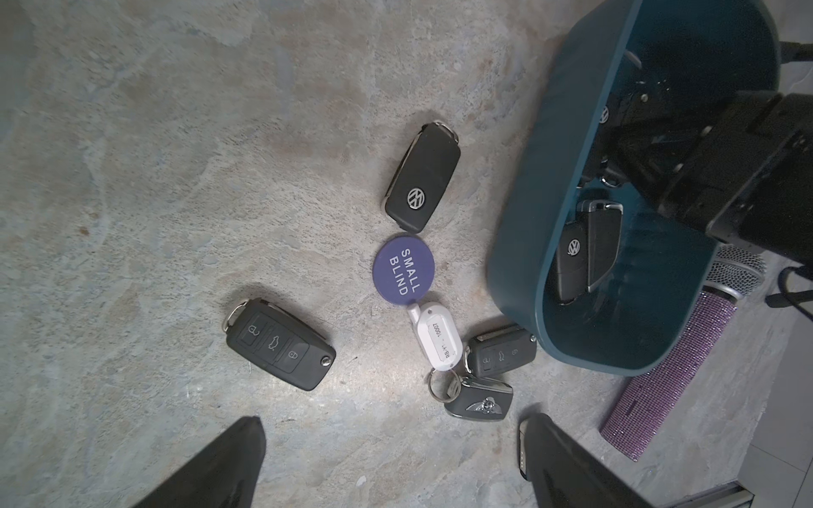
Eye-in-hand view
Q: Work out how far the VW key at pixel (425, 176) is from the camera's viewpoint.
A: 18.2 cm
Q: Could you estimate how far the storage box is from the camera?
A: 18.2 cm
Q: How wide do my fingers need to spread to hold the VW key at pixel (425, 176)?
A: 3.4 cm
Q: Seen from the camera, which is farther off, the white tag or the three-button key at pixel (278, 347)?
A: the white tag
Q: depth of the winged-badge key at pixel (482, 399)
A: 23.2 cm
Q: What's your best estimate of how long the VW key at pixel (425, 176) is?
A: 6.8 cm
Q: distance from the storage box at pixel (537, 229) to the VW key at pixel (425, 176)?
A: 7.8 cm
